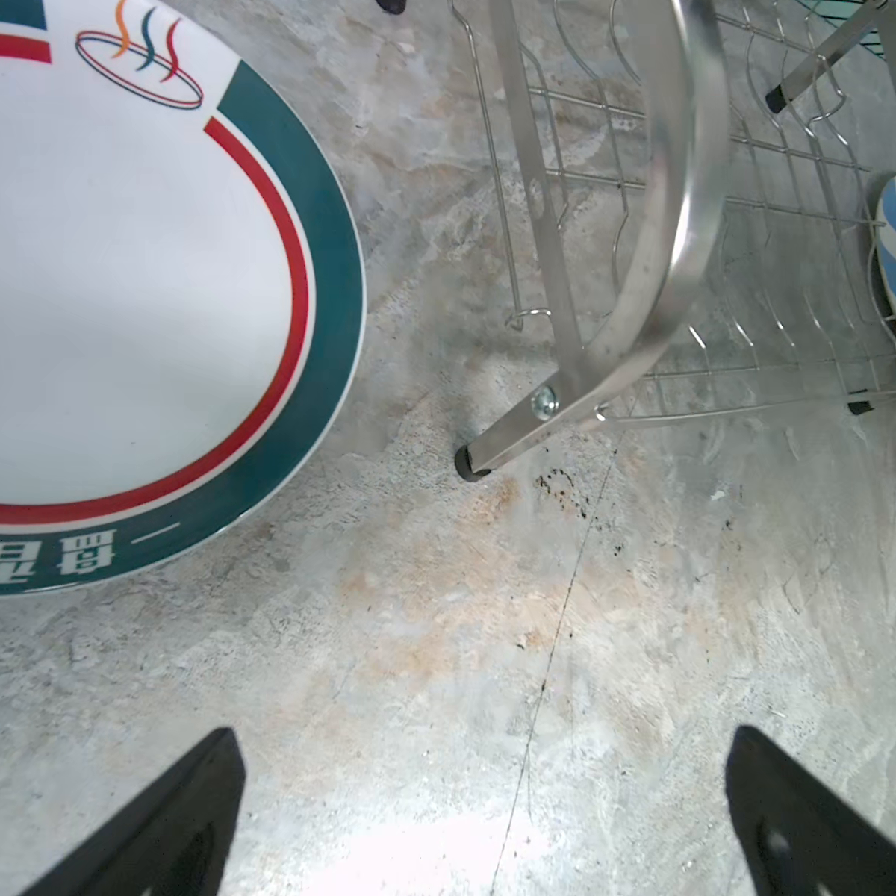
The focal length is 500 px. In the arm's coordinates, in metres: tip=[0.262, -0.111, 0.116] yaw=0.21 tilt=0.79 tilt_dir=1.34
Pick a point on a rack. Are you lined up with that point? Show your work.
Rack: at (691, 197)
Spot straight below the gripper: (364, 668)
Gap right in the image ≈ 0.031 m
Gap up in the image ≈ 0.098 m
Image right, in the arm's axes = (cos(yaw), sin(yaw)) = (cos(0.21), sin(0.21)) = (0.978, 0.208)
Image up, in the arm's axes = (-sin(yaw), cos(yaw)) = (-0.208, 0.978)
Move = gap right × image right + gap up × image up = 0.031 × (0.978, 0.208) + 0.098 × (-0.208, 0.978) = (0.010, 0.102) m
Goal = tip + move = (0.262, -0.111) + (0.010, 0.102) = (0.272, -0.009) m
Distance to move = √(0.010² + 0.102²) = 0.102 m
Lined up (within 0.02 m)? 0.102 ≥ 0.02, so no
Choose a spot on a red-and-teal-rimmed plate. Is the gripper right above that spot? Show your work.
Red-and-teal-rimmed plate: at (73, 275)
Spot straight below the gripper: (364, 668)
Gap right in the image ≈ -0.107 m
Gap up in the image ≈ 0.127 m
Image right, in the arm's axes = (cos(yaw), sin(yaw)) = (cos(0.21), sin(0.21)) = (0.978, 0.208)
Image up, in the arm's axes = (-sin(yaw), cos(yaw)) = (-0.208, 0.978)
Move = gap right × image right + gap up × image up = -0.107 × (0.978, 0.208) + 0.127 × (-0.208, 0.978) = (-0.131, 0.102) m
Goal = tip + move = (0.262, -0.111) + (-0.131, 0.102) = (0.131, -0.009) m
Distance to move = √((-0.131)² + 0.102²) = 0.166 m
Lined up (within 0.02 m)? 0.166 ≥ 0.02, so no
